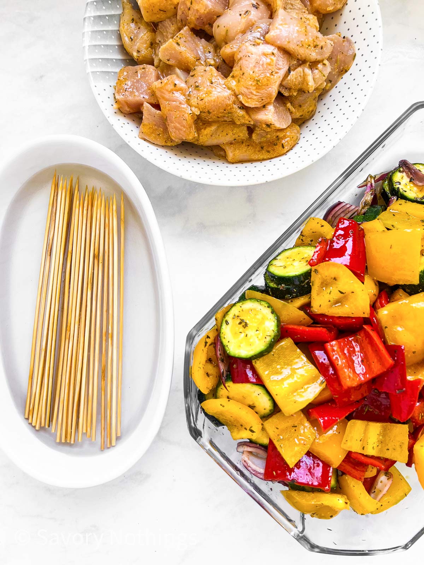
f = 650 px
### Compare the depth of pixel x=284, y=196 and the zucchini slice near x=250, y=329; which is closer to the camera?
The zucchini slice near x=250, y=329.

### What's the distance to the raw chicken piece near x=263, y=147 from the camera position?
Approximately 50.4 cm.

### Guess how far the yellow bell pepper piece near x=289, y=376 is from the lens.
Approximately 41.7 cm.

